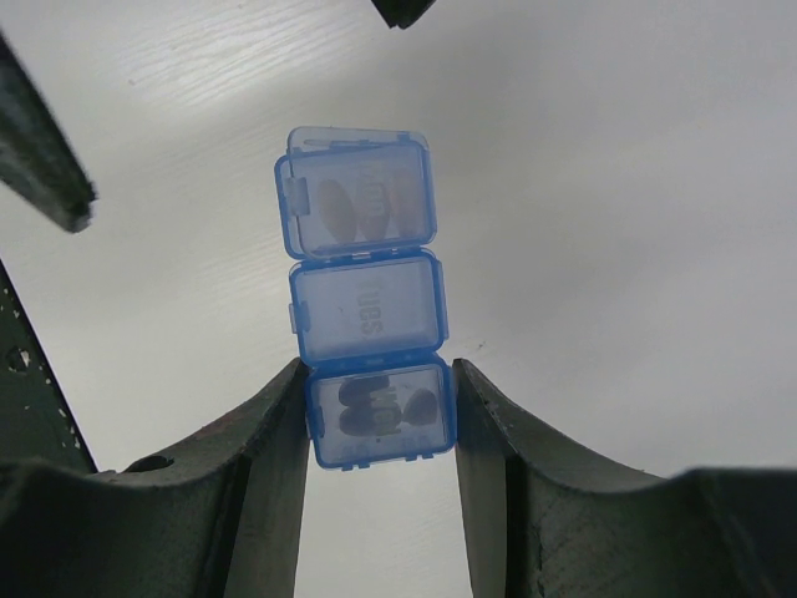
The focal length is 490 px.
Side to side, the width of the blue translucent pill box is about 3.8 centimetres.
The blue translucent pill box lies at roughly 12.2 centimetres from the camera.
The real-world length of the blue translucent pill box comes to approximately 8.7 centimetres.
